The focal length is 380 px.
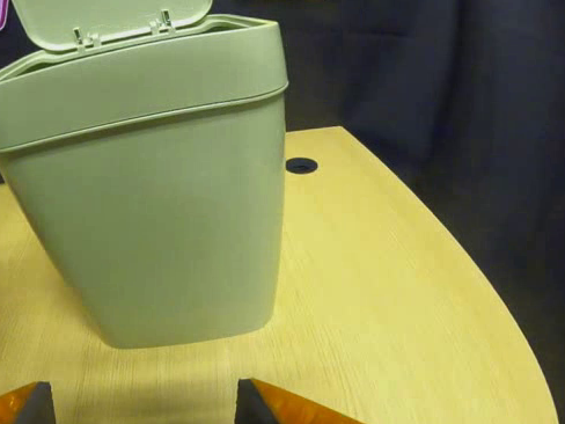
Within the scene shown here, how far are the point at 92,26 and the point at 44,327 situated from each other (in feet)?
1.240

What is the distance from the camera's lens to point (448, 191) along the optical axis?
2.508 ft

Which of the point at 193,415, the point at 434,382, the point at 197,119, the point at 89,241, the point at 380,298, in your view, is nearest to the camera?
the point at 197,119

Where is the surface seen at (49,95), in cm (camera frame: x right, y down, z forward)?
(-11.6, -7.4, 16.0)

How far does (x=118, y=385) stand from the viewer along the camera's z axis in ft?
0.946

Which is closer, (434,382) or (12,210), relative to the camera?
(434,382)

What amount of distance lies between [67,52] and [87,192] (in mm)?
207

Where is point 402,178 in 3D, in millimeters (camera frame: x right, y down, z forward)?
(282, -85, 828)

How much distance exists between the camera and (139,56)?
167 millimetres

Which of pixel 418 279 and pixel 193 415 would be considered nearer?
pixel 193 415

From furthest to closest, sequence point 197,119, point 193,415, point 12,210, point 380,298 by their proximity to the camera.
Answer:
point 12,210, point 380,298, point 193,415, point 197,119

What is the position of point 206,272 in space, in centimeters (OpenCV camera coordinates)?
(-5.8, 5.3, 28.1)

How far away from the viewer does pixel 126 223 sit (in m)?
0.231

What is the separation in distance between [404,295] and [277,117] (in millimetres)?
271

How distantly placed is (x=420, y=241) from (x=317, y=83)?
1.127ft

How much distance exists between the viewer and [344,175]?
1.928 ft

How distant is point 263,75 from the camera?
0.205 meters

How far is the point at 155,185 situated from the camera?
221 mm

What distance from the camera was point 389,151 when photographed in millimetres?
766

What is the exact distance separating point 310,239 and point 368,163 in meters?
0.226

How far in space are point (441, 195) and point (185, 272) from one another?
0.678 metres

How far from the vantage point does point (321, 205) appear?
525 millimetres

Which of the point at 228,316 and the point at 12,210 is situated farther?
the point at 12,210
